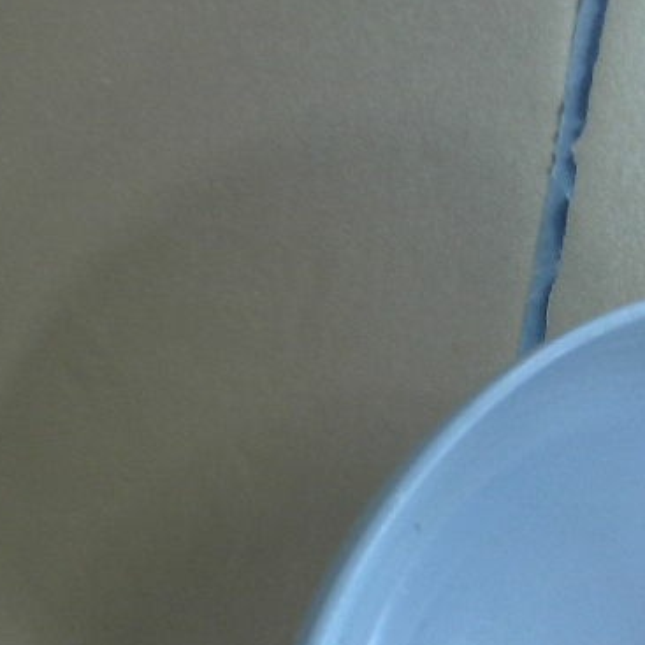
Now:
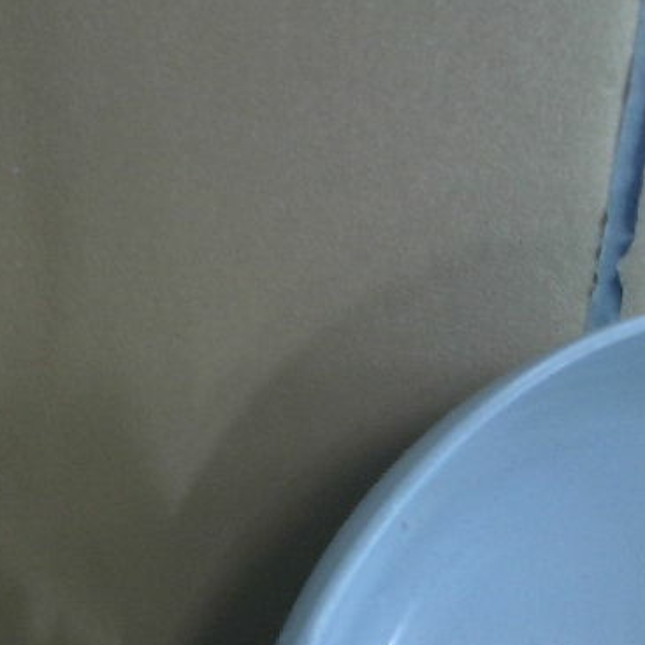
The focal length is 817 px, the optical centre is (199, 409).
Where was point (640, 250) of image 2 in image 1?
[590, 136]
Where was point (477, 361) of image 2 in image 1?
[457, 231]
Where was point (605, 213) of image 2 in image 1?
[562, 104]
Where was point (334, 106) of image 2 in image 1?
[343, 21]
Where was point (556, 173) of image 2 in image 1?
[521, 72]
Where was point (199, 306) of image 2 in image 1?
[240, 188]
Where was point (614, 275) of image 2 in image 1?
[568, 157]
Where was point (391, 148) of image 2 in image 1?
[388, 55]
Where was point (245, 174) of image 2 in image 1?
[274, 80]
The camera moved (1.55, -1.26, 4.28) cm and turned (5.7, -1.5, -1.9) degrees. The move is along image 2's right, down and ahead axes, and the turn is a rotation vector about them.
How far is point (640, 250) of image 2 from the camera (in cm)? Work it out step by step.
Same point in image 1: (590, 136)
Lens distortion: small
Corrected for the turn = (590, 136) rotated by (-5.7, 1.5, 1.9) degrees = (613, 234)
Parallax in x = 613 − 640 = -27 px
Pixels from centre = 613 − 199 = 414 px
Depth = (focal length × move right − pixels from centre × move ahead) / parallax = (817 × 1.55 − 414 × 4.28) / (-27) = (1266.35 − 1771.92) / (-27) = -505.57 / (-27) = 18.7 cm
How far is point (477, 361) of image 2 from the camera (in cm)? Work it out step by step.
Same point in image 1: (457, 231)
Lens distortion: small
Corrected for the turn = (457, 231) rotated by (-5.7, 1.5, 1.9) degrees = (481, 322)
Parallax in y = 322 − 361 = -39 px
Pixels from centre = 322 − 409 = -87 px
Depth = (focal length × move down − pixels from centre × move ahead) / parallax = (817 × (-1.26) − (-87) × 4.28) / (-39) = (-1029.42 − (-372.36)) / (-39) = -657.06 / (-39) = 16.8 cm
